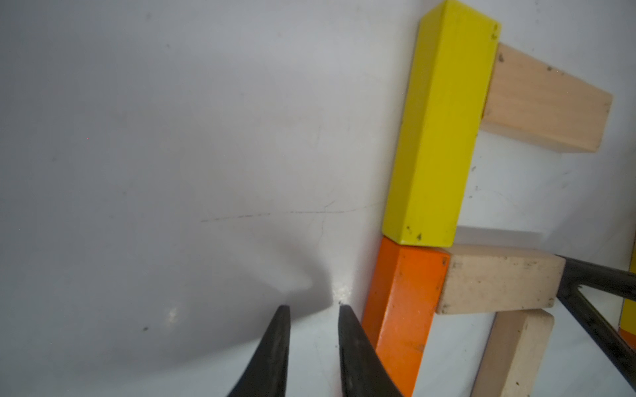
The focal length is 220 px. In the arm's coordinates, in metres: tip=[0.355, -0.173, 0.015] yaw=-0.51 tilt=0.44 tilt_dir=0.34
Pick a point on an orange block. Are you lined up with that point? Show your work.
Orange block: at (405, 302)
Spot straight below the gripper: (312, 311)
Gap right in the image ≈ 0.039 m
Gap up in the image ≈ 0.004 m
Image right, in the arm's axes = (cos(yaw), sin(yaw)) = (cos(-0.51), sin(-0.51)) = (0.873, -0.488)
Image up, in the arm's axes = (-sin(yaw), cos(yaw)) = (0.488, 0.873)
Move = gap right · image right + gap up · image up = 0.039 · (0.873, -0.488) + 0.004 · (0.488, 0.873) = (0.036, -0.016) m
Goal = tip + move = (0.355, -0.173) + (0.036, -0.016) = (0.391, -0.189) m
Length of the move = √(0.036² + (-0.016)²) = 0.039 m
Lined up (within 0.02 m)? 0.039 ≥ 0.02, so no
